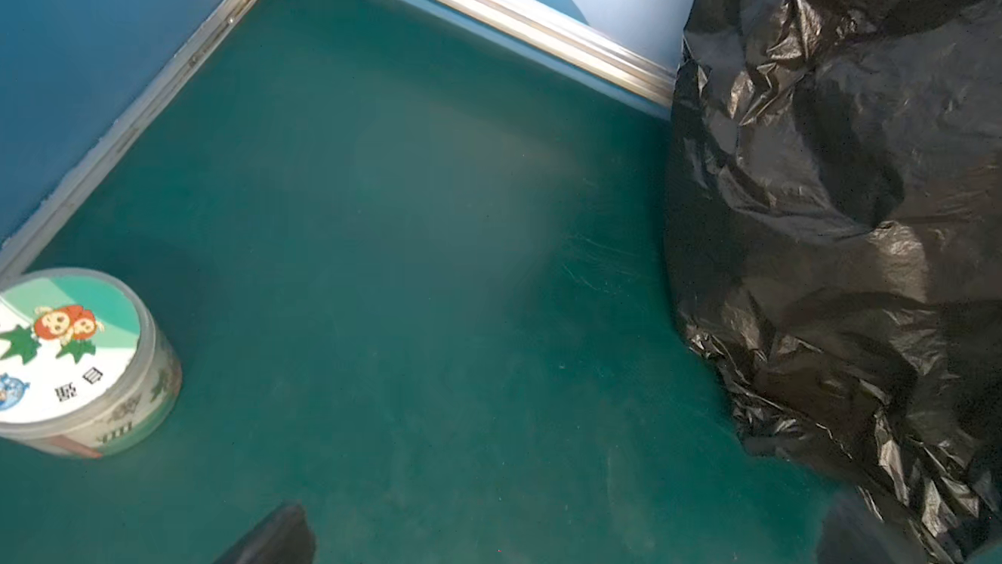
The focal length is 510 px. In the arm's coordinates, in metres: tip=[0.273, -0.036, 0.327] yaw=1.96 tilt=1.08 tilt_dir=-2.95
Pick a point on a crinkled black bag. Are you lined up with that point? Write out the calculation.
Crinkled black bag: pixel (986, 202)
Where the gripper would land, going straight down: (392, 563)
Offset right in the picture ≈ 0.242 m
Offset up in the picture ≈ 0.140 m
Picture right, in the arm's axes = (cos(yaw), sin(yaw)) = (cos(1.96), sin(1.96)) = (-0.379, 0.925)
Picture up, in the arm's axes = (-sin(yaw), cos(yaw)) = (-0.925, -0.379)
Move = offset right · picture right + offset up · picture up = 0.242 · (-0.379, 0.925) + 0.140 · (-0.925, -0.379) = (-0.221, 0.171) m
New position = tip + move = (0.273, -0.036) + (-0.221, 0.171) = (0.052, 0.135) m
Distance to move = √((-0.221)² + 0.171²) = 0.279 m
Lined up (within 0.02 m)? 0.279 ≥ 0.02, so no
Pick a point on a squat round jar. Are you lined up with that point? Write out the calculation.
Squat round jar: pixel (57, 359)
Where the gripper would land, going straight down: (392, 563)
Offset right in the picture ≈ -0.189 m
Offset up in the picture ≈ 0.082 m
Picture right, in the arm's axes = (cos(yaw), sin(yaw)) = (cos(1.96), sin(1.96)) = (-0.379, 0.925)
Picture up, in the arm's axes = (-sin(yaw), cos(yaw)) = (-0.925, -0.379)
Move = offset right · picture right + offset up · picture up = -0.189 · (-0.379, 0.925) + 0.082 · (-0.925, -0.379) = (-0.004, -0.206) m
New position = tip + move = (0.273, -0.036) + (-0.004, -0.206) = (0.269, -0.242) m
Distance to move = √((-0.004)² + (-0.206)²) = 0.206 m
Lined up (within 0.02 m)? 0.206 ≥ 0.02, so no
